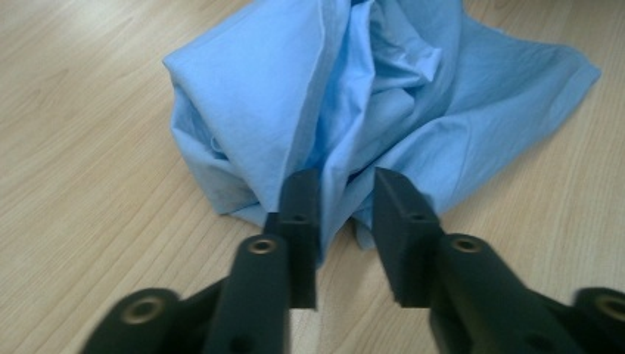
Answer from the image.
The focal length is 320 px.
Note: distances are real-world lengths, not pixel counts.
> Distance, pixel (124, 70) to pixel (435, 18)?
approx. 23.2cm
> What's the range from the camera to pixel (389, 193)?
approx. 9.1cm
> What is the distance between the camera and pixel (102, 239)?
approx. 18.2cm
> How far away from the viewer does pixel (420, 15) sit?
approx. 19.3cm
